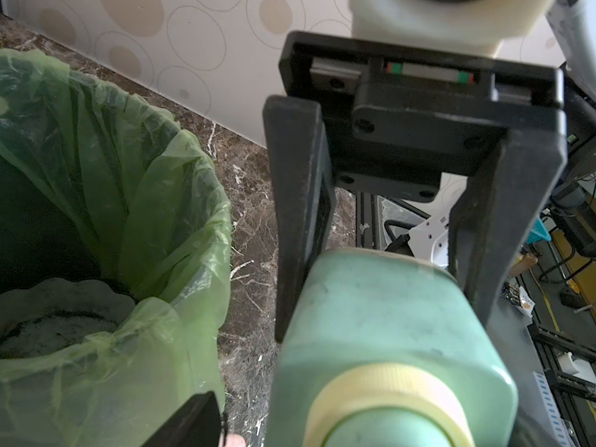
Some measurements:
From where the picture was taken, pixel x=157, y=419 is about 18.6 centimetres away.
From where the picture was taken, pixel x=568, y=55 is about 21.8 centimetres away.
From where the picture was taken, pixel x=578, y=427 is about 61.1 centimetres away.
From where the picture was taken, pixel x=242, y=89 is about 69.7 centimetres away.
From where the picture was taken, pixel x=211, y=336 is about 21.0 centimetres away.
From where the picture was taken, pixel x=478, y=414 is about 6.5 centimetres away.
